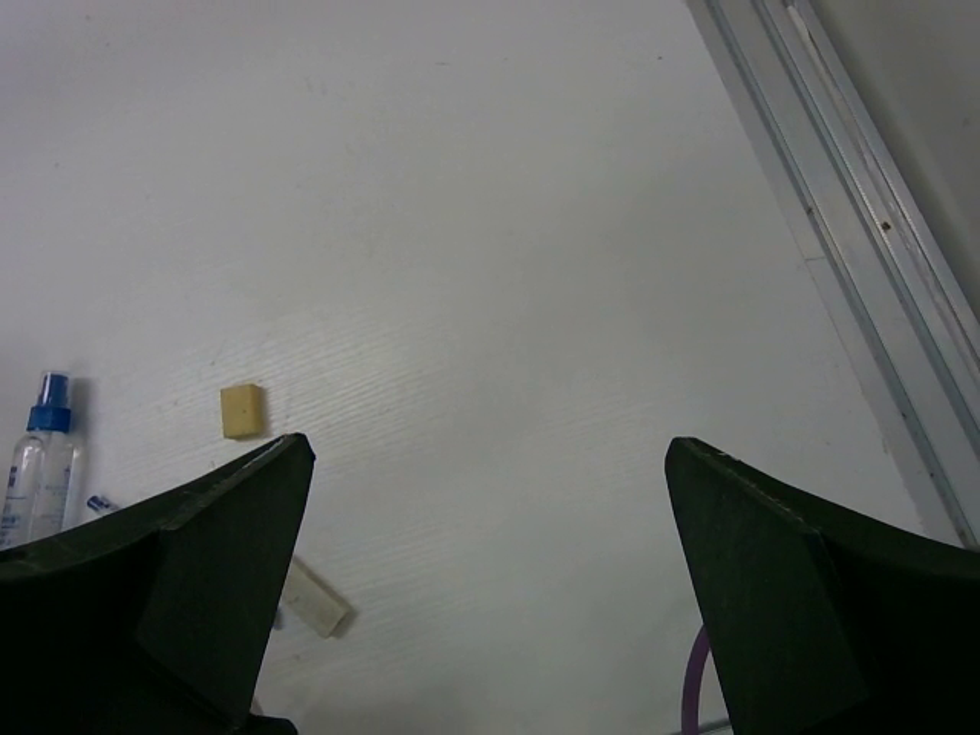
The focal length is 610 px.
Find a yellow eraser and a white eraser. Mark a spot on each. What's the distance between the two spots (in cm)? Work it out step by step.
Yellow eraser: at (241, 412), depth ~ 38.0 cm
White eraser: at (319, 596), depth ~ 35.0 cm
Difference in the image plane ~ 12.0 cm
Depth difference = 38.0 - 35.0 = 3.0 cm
Straight-line distance = sqrt(difference in the image plane**2 + depth difference**2) = sqrt(12.0**2 + 3.0**2) = 12.4 cm
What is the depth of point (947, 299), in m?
0.376
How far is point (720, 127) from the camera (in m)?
0.398
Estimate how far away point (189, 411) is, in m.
0.397
